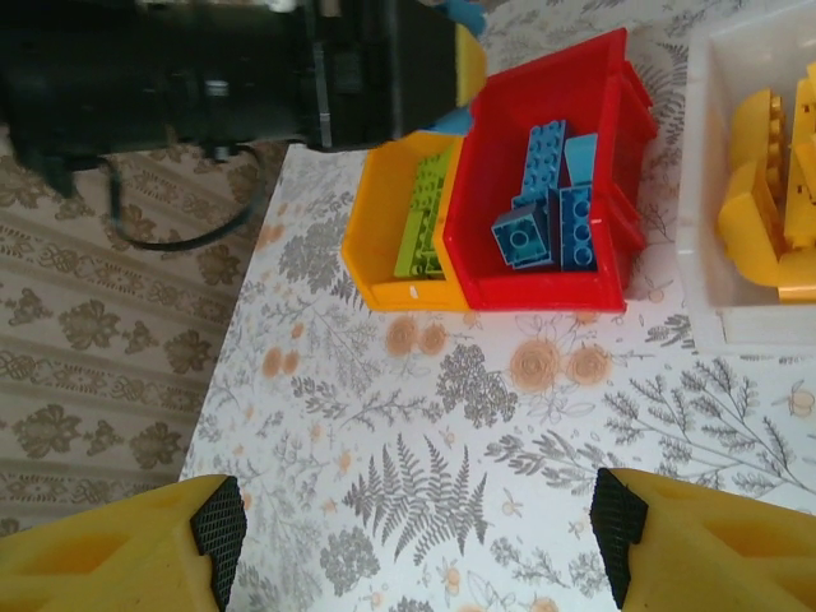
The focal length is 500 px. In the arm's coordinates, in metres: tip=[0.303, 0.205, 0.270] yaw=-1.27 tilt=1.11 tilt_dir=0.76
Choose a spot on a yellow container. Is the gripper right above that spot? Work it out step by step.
Yellow container: pixel (372, 241)
Going straight down, the gripper lands at: (733, 540)
Error right in the image ≈ -0.214 m
Error up in the image ≈ 0.263 m
Image right, in the arm's axes = (cos(yaw), sin(yaw)) = (cos(-1.27), sin(-1.27)) = (0.296, -0.955)
Image up, in the arm's axes = (-sin(yaw), cos(yaw)) = (0.955, 0.296)
Move = error right * image right + error up * image up = -0.214 * (0.296, -0.955) + 0.263 * (0.955, 0.296) = (0.188, 0.282) m
Goal = tip + move = (0.303, 0.205) + (0.188, 0.282) = (0.491, 0.487) m
Length of the move = sqrt(0.188^2 + 0.282^2) = 0.339 m
Lined up (within 0.02 m)? 0.339 >= 0.02, so no
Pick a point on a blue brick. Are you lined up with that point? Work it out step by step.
Blue brick: pixel (579, 149)
Going straight down, the gripper lands at: (733, 540)
Error right in the image ≈ -0.014 m
Error up in the image ≈ 0.246 m
Image right, in the arm's axes = (cos(yaw), sin(yaw)) = (cos(-1.27), sin(-1.27)) = (0.296, -0.955)
Image up, in the arm's axes = (-sin(yaw), cos(yaw)) = (0.955, 0.296)
Move = error right * image right + error up * image up = -0.014 * (0.296, -0.955) + 0.246 * (0.955, 0.296) = (0.231, 0.086) m
Goal = tip + move = (0.303, 0.205) + (0.231, 0.086) = (0.534, 0.291) m
Length of the move = sqrt(0.231^2 + 0.086^2) = 0.246 m
Lined up (within 0.02 m)? 0.246 >= 0.02, so no
